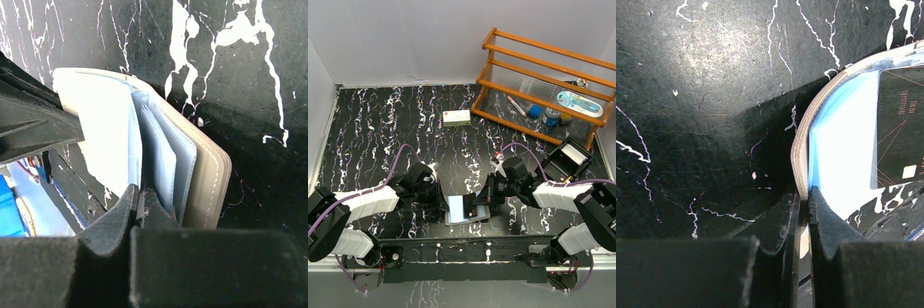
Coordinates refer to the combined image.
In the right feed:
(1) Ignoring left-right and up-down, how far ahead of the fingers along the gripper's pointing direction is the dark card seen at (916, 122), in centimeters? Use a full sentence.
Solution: The gripper's remaining advance to be level with the dark card seen at (916, 122) is 3.4 cm.
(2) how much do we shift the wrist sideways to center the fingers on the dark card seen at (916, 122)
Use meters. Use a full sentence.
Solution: The left-right offset of the dark card seen at (916, 122) with respect to the end effector is 0.064 m right.
